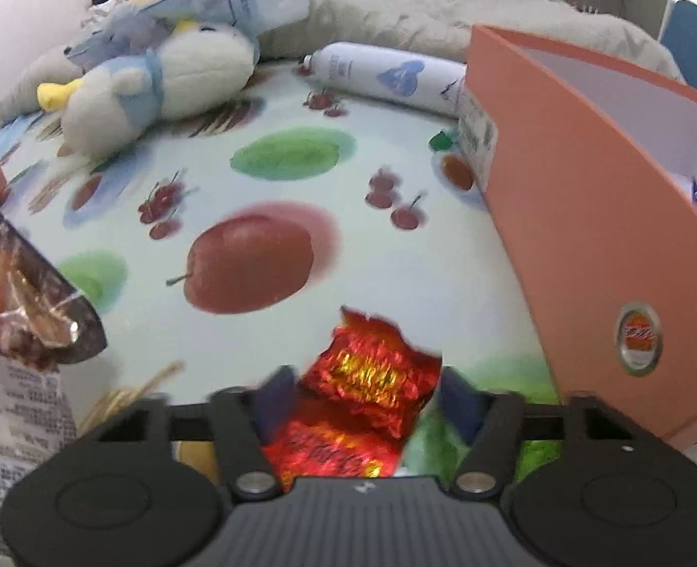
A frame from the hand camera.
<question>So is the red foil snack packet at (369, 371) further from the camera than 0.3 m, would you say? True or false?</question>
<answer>False.</answer>
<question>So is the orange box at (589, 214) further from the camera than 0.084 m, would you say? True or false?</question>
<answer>True.</answer>
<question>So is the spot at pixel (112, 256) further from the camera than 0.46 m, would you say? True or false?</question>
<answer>False.</answer>
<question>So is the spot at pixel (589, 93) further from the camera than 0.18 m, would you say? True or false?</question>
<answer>True.</answer>
